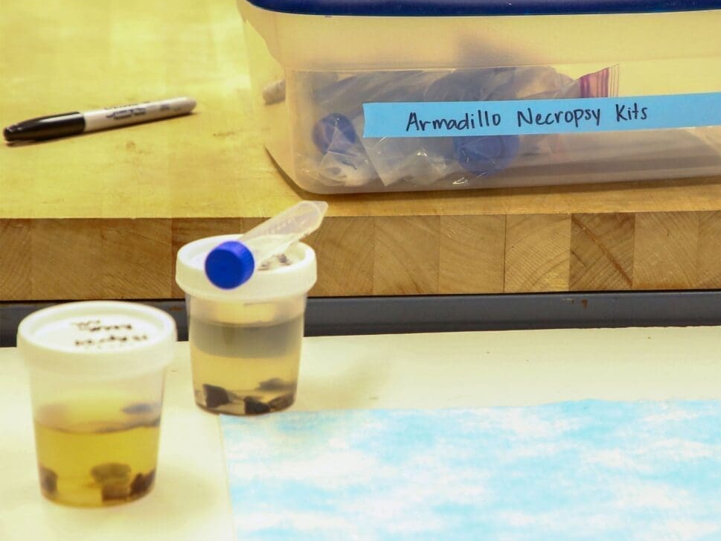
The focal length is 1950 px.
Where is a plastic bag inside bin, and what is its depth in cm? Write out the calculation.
Location: (428, 155)
Edge pixels: (306, 135), (611, 92)
Apparent span = sqrt((611 - 306)**2 + (135 - 92)**2) = 308 px
Actual span ~ 16.6 cm
Depth = focal length * actual span / apparent span = 1950 * 16.6 / 308 = 105.1 cm
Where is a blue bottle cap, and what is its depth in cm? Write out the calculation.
Location: (486, 153)
Edge pixels: (456, 155), (518, 150)
Apparent span = sqrt((518 - 456)**2 + (155 - 150)**2) = 62 px
Actual span ~ 3.4 cm
Depth = focal length * actual span / apparent span = 1950 * 3.4 / 62 = 106.9 cm
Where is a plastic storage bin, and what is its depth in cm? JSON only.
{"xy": [536, 51], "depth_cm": 103.9}
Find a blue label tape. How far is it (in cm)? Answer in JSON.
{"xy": [555, 115], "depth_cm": 104.7}
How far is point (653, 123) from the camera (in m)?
1.06
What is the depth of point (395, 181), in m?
1.06
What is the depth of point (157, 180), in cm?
107.2
